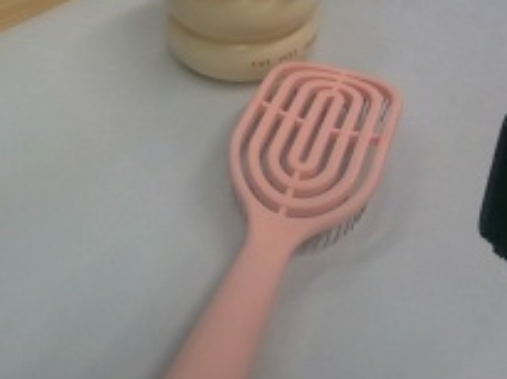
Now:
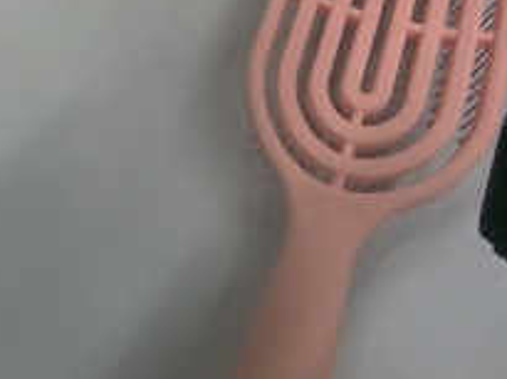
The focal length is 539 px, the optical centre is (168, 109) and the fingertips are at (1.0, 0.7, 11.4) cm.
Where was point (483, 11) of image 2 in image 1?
[375, 123]
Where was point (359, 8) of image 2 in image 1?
[302, 118]
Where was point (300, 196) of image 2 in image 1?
[256, 219]
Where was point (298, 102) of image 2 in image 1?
[259, 164]
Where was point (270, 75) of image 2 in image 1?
[243, 149]
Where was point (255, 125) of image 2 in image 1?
[233, 179]
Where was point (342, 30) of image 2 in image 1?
[291, 128]
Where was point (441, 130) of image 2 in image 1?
[344, 184]
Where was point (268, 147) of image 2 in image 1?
[239, 190]
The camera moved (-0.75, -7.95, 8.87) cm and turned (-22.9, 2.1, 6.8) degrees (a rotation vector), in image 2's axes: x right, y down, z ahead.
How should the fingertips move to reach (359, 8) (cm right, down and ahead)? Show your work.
Same point in image 1: (302, 118)
Lens distortion: small
Corrected for the turn = (302, 118) rotated by (22.9, -2.1, -6.8) degrees = (278, -123)
Parallax in y = -123 − 8 = -131 px
Pixels from centre = -123 − 109 = -232 px
Depth = (focal length × move down − pixels from centre × move ahead) ÷ parallax = (539 × (-7.95) − (-232) × 8.87) ÷ (-131) = (-4285.05 − (-2057.84)) ÷ (-131) = -2227.21 ÷ (-131) = 17.0 cm
Right of the camera = (x − centre x) × depth ÷ focal length = (359 − 168) × 17.0 ÷ 539 = 6.0 cm
Down from the camera = (y − centre y) × depth ÷ focal length = (8 − 109) × 17.0 ÷ 539 = -3.2 cm
From the fingertips = (right, down, depth) − fingertips = (6.0, -3.2, 17.0) − (1.0, 0.7, 11.4) = (5.0, -3.9, 5.6) cm
Would closing now pinch that exact spot? no
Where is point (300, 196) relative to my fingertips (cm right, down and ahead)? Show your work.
Same point in image 1: (256, 219)
Lens distortion: small
Corrected for the turn = (256, 219) rotated by (22.9, -2.1, -6.8) degrees = (235, -9)
Parallax in y = -9 − 196 = -205 px
Pixels from centre = -9 − 109 = -118 px
Depth = (focal length × move down − pixels from centre × move ahead) ÷ parallax = (539 × (-7.95) − (-118) × 8.87) ÷ (-205) = (-4285.05 − (-1046.66)) ÷ (-205) = -3238.39 ÷ (-205) = 15.8 cm
Right of the camera = (x − centre x) × depth ÷ focal length = (300 − 168) × 15.8 ÷ 539 = 3.9 cm
Down from the camera = (y − centre y) × depth ÷ focal length = (196 − 109) × 15.8 ÷ 539 = 2.6 cm
From the fingertips = (right, down, depth) − fingertips = (3.9, 2.6, 15.8) − (1.0, 0.7, 11.4) = (2.9, 1.9, 4.4) cm
Would closing now pinch that exact spot? no
